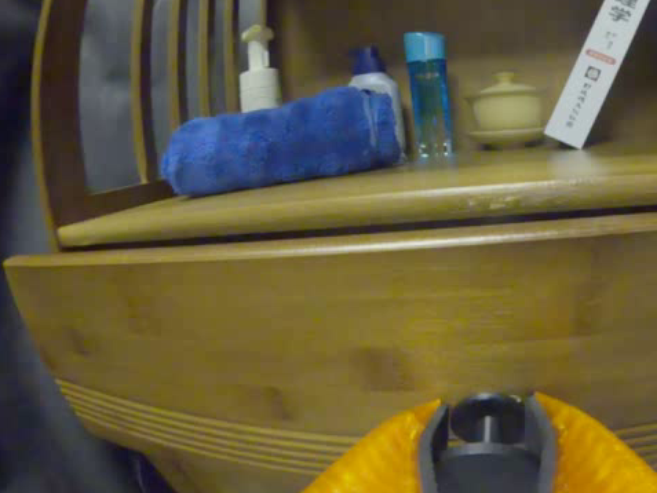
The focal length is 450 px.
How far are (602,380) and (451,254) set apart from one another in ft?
0.267

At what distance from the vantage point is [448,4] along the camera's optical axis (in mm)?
442

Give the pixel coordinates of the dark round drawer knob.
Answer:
(488,450)

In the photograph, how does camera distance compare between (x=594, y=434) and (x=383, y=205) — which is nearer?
(x=594, y=434)

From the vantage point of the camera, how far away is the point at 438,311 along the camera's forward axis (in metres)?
0.155

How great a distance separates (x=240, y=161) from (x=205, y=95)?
0.171 m

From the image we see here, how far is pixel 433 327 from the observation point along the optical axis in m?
0.157

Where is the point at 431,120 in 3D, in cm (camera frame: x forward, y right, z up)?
(41.1, 9.4, 13.9)

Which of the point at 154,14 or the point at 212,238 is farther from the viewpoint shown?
the point at 154,14

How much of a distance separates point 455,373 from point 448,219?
6.8cm

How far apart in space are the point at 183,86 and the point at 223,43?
0.338 ft

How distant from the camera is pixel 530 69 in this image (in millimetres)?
430

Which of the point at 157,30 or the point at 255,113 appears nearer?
the point at 255,113

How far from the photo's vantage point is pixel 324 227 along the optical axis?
0.620ft

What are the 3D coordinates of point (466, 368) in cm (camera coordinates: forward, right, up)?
(15.6, 4.8, -5.2)

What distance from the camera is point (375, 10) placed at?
0.474 meters

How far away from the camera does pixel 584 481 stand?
80 millimetres

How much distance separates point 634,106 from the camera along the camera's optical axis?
382 millimetres
